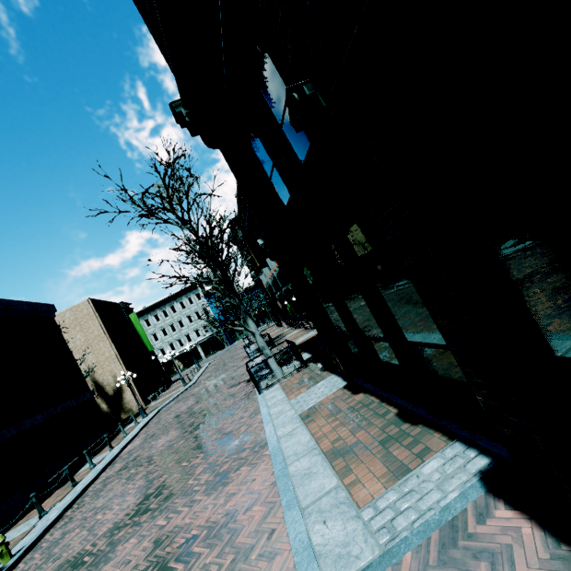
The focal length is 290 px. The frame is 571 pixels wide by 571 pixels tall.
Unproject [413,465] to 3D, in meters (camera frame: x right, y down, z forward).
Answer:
(1.61, 2.29, 3.73)

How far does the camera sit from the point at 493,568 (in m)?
2.41

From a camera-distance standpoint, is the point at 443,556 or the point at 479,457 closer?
the point at 443,556

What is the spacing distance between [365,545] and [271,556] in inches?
55.5

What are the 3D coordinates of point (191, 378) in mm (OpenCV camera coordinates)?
(-10265, 10118, 31816)

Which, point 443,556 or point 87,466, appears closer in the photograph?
point 443,556

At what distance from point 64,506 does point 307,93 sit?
14071mm

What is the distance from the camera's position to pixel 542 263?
1995 mm

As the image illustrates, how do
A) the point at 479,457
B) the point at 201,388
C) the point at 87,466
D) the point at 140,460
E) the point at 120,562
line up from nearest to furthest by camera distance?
the point at 479,457
the point at 120,562
the point at 140,460
the point at 87,466
the point at 201,388

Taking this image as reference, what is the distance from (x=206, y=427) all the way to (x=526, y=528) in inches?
395

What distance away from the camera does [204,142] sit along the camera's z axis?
26.0 feet

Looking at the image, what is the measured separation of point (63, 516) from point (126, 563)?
681 centimetres

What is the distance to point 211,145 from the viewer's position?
793 centimetres

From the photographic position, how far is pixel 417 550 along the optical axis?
9.34ft

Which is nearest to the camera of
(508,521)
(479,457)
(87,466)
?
(508,521)

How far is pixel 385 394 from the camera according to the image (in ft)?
18.6

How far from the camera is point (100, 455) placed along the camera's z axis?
15.6 metres

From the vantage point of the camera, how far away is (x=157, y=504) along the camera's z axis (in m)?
6.75

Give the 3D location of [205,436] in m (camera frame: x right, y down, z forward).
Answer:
(-2.65, 5.05, 9.71)

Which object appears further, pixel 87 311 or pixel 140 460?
pixel 87 311

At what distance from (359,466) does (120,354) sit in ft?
98.7

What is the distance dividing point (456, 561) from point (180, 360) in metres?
55.8

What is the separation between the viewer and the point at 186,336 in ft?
177
